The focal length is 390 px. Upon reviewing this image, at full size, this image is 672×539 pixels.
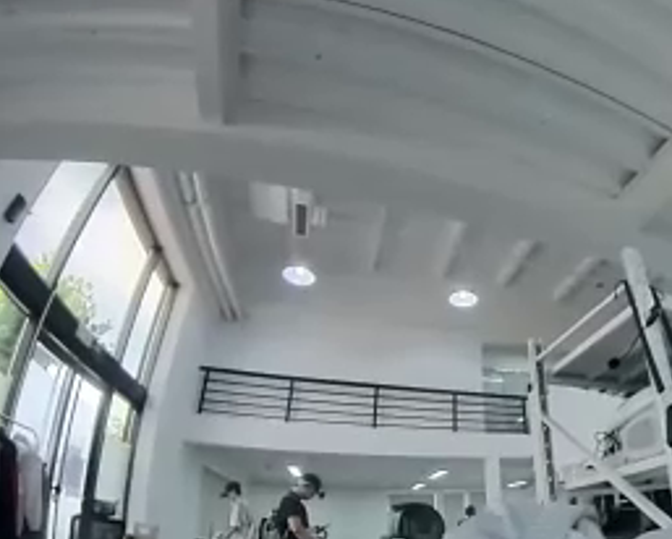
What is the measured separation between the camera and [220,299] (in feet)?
24.898

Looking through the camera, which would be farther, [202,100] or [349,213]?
[349,213]

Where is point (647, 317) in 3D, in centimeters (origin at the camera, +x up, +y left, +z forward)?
(-9.5, -72.0, 73.0)

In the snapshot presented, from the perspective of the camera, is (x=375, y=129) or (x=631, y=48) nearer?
(x=631, y=48)

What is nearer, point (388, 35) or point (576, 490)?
point (576, 490)

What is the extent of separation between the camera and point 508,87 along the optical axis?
150.6 cm

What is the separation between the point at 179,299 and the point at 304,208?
110.40 inches

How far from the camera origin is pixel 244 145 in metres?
1.733

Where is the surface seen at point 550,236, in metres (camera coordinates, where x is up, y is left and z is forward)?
(0.196, -1.014, 1.756)

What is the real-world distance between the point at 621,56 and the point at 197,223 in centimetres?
570.9

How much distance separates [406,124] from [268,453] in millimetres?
6252

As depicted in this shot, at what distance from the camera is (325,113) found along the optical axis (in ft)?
5.992

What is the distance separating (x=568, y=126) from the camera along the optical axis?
1544mm

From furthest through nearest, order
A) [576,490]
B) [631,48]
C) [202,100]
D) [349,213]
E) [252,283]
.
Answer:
[252,283] → [349,213] → [202,100] → [631,48] → [576,490]

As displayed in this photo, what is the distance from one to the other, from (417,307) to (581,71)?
6.585 metres

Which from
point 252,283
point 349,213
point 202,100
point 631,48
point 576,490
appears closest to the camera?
point 576,490

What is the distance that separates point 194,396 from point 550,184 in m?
6.835

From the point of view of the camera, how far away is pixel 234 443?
21.646ft

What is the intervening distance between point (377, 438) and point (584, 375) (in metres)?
5.798

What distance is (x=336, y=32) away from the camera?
154.2 cm

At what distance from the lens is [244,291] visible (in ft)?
25.850

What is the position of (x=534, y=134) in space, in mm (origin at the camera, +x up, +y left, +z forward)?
(652, -835, 1634)

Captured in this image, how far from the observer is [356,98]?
5.707 feet
